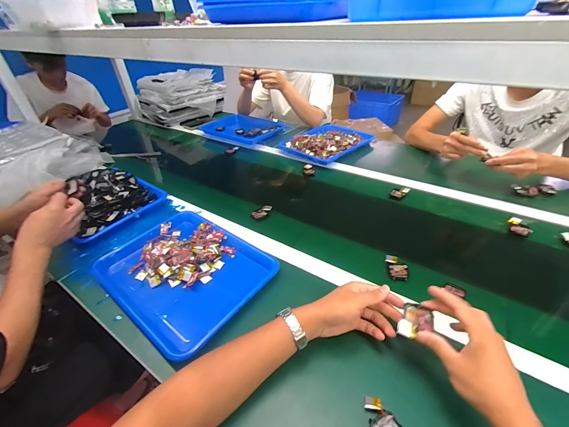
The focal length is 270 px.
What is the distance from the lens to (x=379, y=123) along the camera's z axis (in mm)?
2377

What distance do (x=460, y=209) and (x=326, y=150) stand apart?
463 millimetres

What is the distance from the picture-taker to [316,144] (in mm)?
978

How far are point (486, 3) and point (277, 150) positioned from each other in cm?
76.8

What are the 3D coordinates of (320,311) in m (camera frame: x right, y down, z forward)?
(0.051, 0.140, 0.392)

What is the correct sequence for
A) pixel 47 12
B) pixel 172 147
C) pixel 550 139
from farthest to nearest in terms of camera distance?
pixel 172 147 → pixel 550 139 → pixel 47 12

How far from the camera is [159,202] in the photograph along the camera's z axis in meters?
0.75

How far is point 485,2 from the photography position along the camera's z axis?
293 millimetres

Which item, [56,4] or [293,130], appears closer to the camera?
[56,4]

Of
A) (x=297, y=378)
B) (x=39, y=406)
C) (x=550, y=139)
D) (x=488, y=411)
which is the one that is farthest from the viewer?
(x=550, y=139)

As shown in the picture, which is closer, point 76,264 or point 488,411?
point 488,411

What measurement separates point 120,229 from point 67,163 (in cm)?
41.1

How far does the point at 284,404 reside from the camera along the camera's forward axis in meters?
0.36

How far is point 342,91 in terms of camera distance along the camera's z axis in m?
2.49

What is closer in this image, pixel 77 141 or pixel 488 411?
pixel 488 411

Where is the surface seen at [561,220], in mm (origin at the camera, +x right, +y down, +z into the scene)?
(674, 16, 662)

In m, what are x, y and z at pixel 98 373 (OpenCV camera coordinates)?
(-0.437, 0.377, 0.642)

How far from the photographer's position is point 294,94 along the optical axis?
106.5 cm

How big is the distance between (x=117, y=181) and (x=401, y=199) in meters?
0.83

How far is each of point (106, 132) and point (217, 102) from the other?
737 mm

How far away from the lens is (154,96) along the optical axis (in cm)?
127.1

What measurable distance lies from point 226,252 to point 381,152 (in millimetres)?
715

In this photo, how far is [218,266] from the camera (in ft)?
1.86
